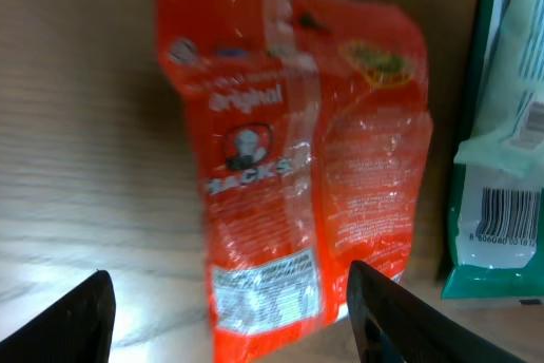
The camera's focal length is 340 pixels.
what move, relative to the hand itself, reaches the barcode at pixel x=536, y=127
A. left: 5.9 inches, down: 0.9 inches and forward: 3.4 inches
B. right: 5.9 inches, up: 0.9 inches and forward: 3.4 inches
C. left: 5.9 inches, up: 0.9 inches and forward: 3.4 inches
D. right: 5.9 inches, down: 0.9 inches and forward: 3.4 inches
B.
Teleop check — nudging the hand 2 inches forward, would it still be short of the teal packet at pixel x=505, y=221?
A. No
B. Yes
B.
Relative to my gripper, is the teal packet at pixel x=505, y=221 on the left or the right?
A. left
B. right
B.
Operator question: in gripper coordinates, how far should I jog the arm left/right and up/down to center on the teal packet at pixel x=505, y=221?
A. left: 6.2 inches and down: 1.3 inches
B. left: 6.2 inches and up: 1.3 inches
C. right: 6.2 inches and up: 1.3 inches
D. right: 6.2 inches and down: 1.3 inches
D.
